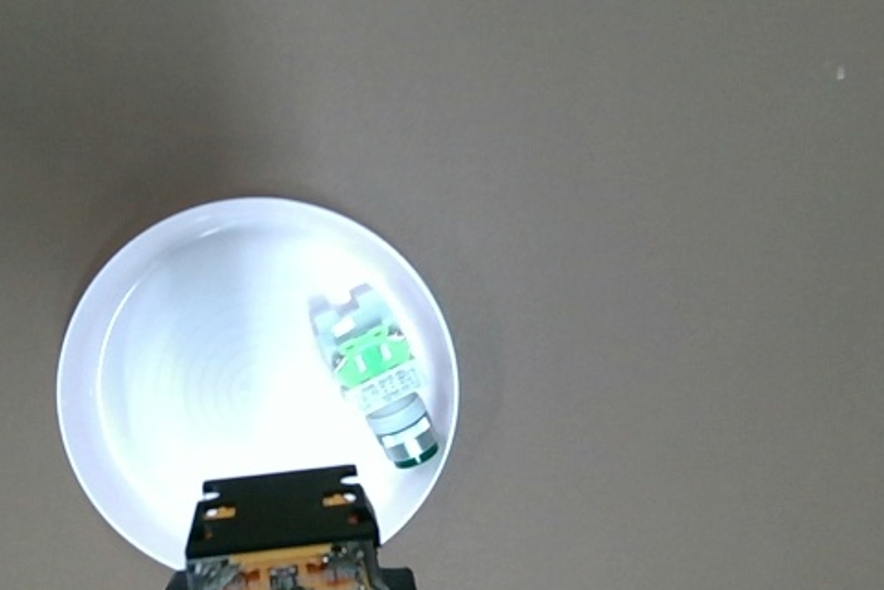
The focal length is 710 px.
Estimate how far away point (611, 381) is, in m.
0.36
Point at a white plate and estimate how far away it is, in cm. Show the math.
Location: (193, 379)
Edges: (57, 403), (452, 350)
Apparent span = √((452 - 57)² + (403 - 350)²) = 399 px
Real span ≈ 18.3 cm
Depth = focal length × real span / apparent span = 710 × 18.3 / 399 = 32.6 cm
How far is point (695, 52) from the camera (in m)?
0.33
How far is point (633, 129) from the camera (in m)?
0.34
